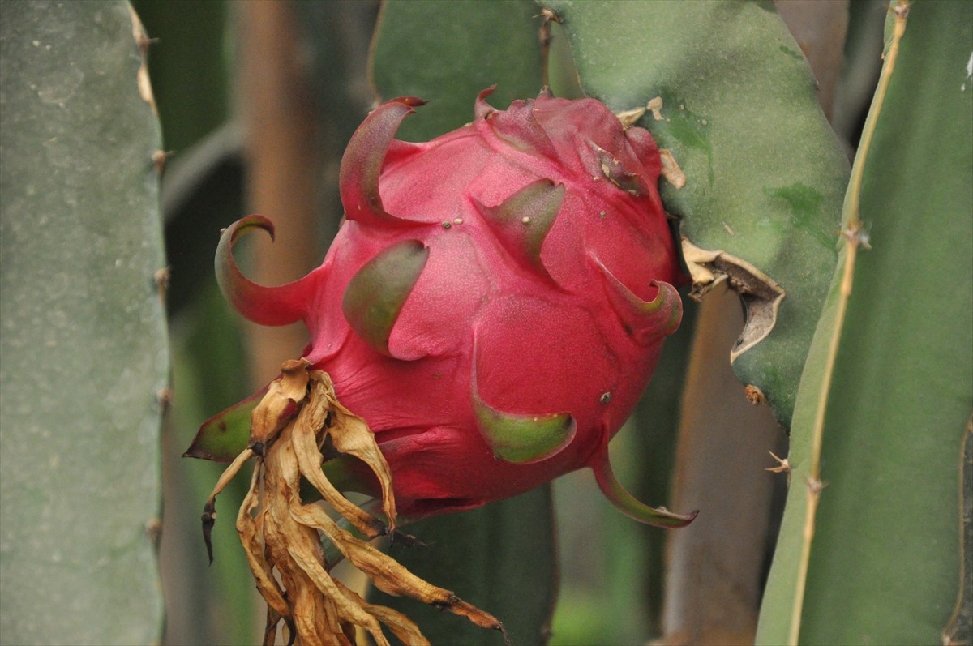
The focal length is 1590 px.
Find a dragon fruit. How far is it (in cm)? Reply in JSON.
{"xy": [486, 296], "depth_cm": 31.4}
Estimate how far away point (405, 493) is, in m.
0.326
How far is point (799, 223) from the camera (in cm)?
35.5
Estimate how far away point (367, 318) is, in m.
0.308
